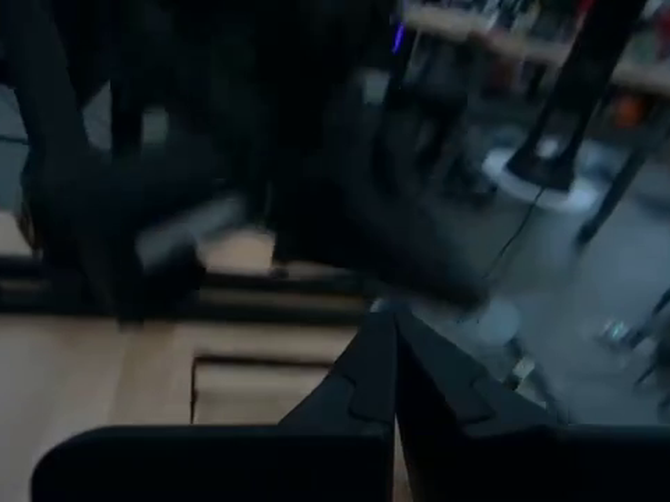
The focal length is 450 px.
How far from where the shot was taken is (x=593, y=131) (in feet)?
7.814

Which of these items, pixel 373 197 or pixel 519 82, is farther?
pixel 519 82

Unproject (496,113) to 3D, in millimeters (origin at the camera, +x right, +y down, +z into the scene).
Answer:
(801, -682, 2230)

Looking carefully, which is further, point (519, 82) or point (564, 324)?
point (519, 82)

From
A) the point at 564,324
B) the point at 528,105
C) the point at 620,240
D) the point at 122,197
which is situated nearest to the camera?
the point at 122,197

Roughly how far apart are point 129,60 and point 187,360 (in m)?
0.333

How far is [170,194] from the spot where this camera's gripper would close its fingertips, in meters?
0.076

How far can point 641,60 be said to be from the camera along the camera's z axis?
2218 mm

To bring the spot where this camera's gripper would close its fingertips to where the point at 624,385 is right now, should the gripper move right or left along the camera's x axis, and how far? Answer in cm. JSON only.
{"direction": "right", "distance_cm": 112.7}

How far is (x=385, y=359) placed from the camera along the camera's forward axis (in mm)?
78

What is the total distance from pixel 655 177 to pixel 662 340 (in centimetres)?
288.0

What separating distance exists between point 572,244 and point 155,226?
9.638 ft

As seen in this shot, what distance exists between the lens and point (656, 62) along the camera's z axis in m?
2.277

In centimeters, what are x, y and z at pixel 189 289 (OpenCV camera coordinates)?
(-5.4, 1.4, 17.1)

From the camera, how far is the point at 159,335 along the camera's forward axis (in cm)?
48.5

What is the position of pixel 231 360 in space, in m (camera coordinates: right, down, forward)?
(-0.108, 0.115, 0.477)

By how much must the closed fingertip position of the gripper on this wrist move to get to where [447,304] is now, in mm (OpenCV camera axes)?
(26, 0, 51)

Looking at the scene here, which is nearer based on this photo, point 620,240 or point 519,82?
point 519,82

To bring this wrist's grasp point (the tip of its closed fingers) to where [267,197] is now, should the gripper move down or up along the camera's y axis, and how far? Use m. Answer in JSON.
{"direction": "up", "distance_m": 0.039}

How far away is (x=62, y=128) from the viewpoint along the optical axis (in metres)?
0.395

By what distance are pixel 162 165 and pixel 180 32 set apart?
8.3cm

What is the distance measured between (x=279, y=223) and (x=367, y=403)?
0.386ft

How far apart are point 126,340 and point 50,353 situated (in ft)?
0.217

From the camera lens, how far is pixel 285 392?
1.499ft

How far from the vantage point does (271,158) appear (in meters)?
0.166

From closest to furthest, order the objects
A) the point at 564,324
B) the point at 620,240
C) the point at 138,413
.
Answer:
the point at 138,413 → the point at 564,324 → the point at 620,240

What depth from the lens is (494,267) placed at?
7.526 feet
